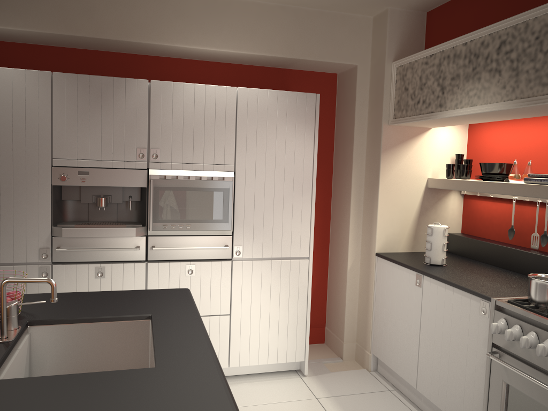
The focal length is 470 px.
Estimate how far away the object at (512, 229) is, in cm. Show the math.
Endpoints: (538, 199), (532, 248)
Real size ≈ 35.8 cm
Size in pixels = √((538 - 532)² + (248 - 199)²) = 49 px
Distance from the camera = focal length × real size / size in pixels = 470 × 35.8 / 49 = 343.4 cm
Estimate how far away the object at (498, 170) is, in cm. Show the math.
Endpoints: (480, 168), (511, 169)
Real size ≈ 23.0 cm
Size in pixels = √((511 - 480)² + (169 - 168)²) = 31 px
Distance from the camera = focal length × real size / size in pixels = 470 × 23.0 / 31 = 348.7 cm
